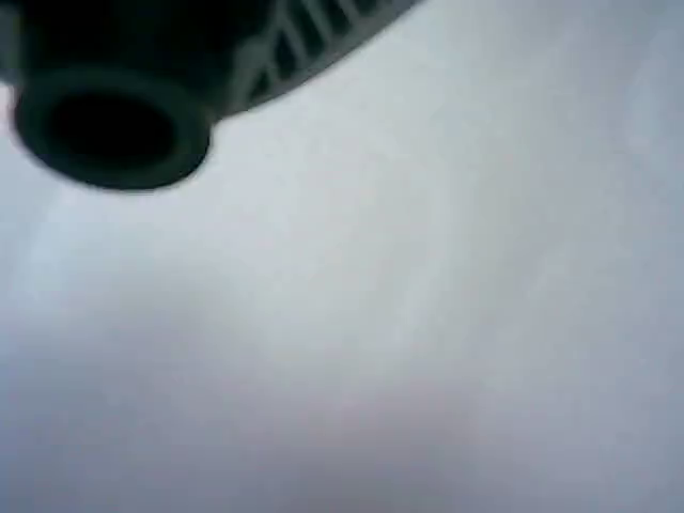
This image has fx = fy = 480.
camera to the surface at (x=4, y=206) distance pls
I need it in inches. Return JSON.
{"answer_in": 6.8}

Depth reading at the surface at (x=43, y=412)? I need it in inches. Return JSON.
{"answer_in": 8.0}

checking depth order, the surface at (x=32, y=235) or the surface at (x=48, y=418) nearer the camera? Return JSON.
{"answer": "surface at (x=32, y=235)"}

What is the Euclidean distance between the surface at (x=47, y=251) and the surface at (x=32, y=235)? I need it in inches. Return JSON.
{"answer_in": 0.3}

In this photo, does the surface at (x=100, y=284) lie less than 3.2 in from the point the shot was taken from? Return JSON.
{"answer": false}

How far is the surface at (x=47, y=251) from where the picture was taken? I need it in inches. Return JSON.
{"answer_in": 7.0}

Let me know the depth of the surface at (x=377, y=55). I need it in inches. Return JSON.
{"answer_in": 6.1}

